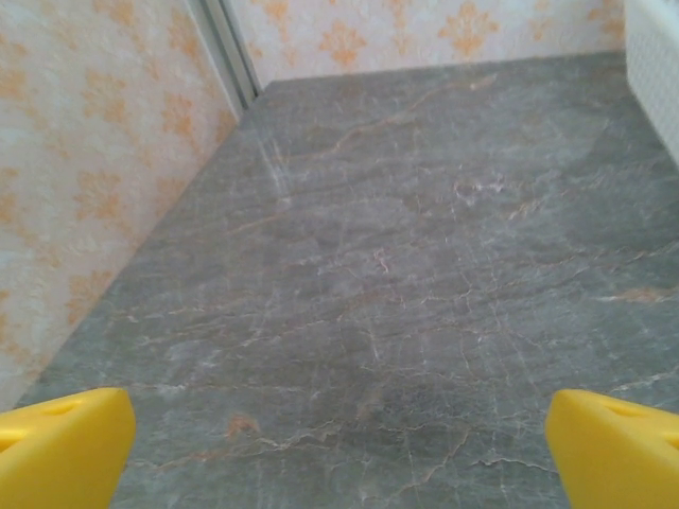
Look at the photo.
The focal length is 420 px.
1. Before grasping, in my camera's picture, do I need to go up or down to point straight at the white basket at pixel 651,20?
Move the hand up.
2. Would you say the white basket at pixel 651,20 is left or right of the gripper?
Easy: right.
3. Find the distance between the white basket at pixel 651,20 and the camera. Report lengths in centimetres. No need to be exact.
Depth: 24 cm.
